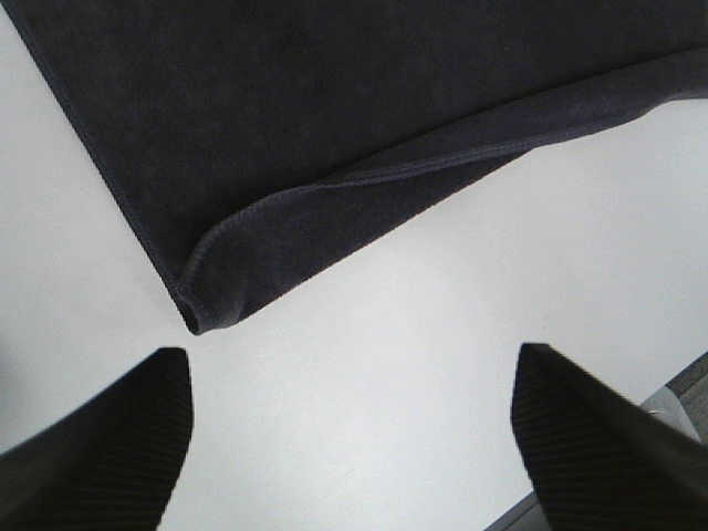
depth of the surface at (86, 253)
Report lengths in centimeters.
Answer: It's 26.3 centimeters away.
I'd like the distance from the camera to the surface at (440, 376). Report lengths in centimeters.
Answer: Roughly 31.5 centimeters.
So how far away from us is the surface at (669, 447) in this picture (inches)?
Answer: Estimated at 3.1 inches.
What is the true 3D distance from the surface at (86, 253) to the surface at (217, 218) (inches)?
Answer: Roughly 2.5 inches.
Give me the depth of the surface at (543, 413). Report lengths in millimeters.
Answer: Looks like 105 millimeters.
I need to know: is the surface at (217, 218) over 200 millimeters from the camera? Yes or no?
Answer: Yes
